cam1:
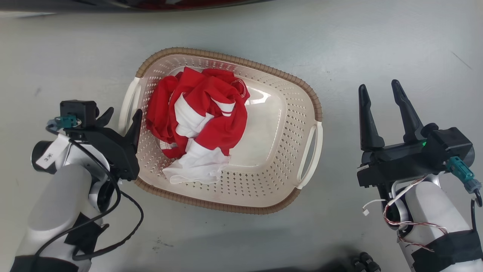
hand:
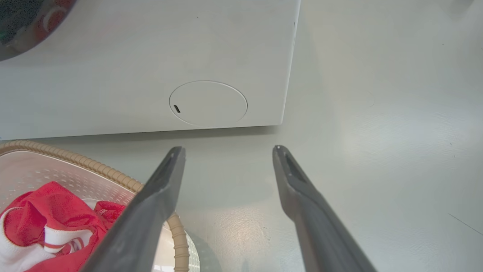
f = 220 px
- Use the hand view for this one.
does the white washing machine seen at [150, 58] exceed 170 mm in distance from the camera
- Yes.
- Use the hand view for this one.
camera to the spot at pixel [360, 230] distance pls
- 306 mm.
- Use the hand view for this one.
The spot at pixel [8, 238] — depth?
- 204 mm.
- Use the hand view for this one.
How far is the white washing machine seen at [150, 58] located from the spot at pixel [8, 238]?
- 243 mm.
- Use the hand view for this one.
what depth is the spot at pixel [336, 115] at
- 421 mm.
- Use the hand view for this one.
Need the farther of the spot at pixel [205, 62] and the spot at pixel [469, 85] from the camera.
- The spot at pixel [469, 85].
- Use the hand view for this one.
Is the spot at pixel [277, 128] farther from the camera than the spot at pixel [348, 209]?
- Yes.
